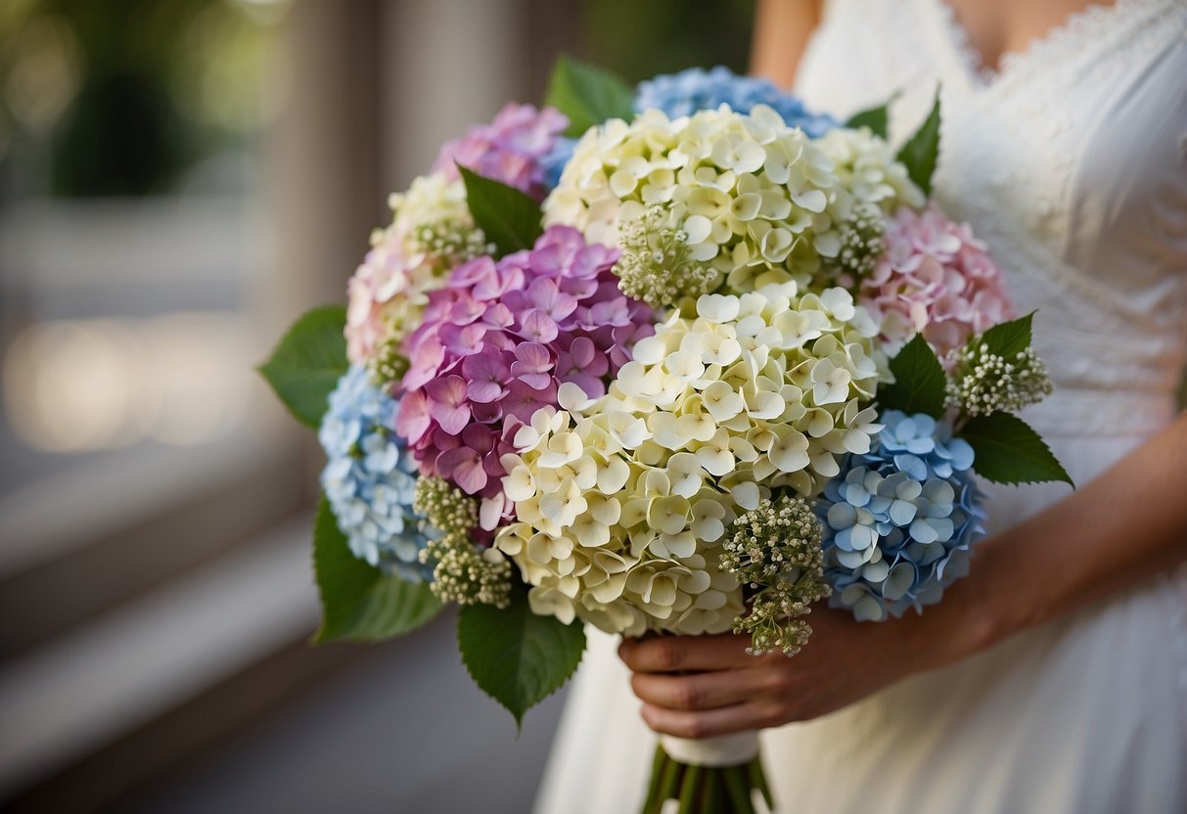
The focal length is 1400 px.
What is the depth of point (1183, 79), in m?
0.79
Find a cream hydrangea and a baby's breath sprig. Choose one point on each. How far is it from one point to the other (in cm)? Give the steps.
Cream hydrangea: pixel (687, 457), depth ≈ 62.0 cm
Baby's breath sprig: pixel (776, 572), depth ≈ 63.0 cm
Offset in the image plane ≈ 6.6 cm
Depth offset = 63.0 - 62.0 = 1.0 cm
Straight-line distance = √(offset in the image plane² + depth offset²) = √(6.6² + 1.0²) = 6.7 cm
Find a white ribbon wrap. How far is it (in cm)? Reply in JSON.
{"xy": [713, 748], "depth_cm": 76.6}
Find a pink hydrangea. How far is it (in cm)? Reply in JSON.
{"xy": [512, 352], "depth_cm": 65.2}
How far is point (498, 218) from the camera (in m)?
0.74
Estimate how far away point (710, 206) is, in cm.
68.3
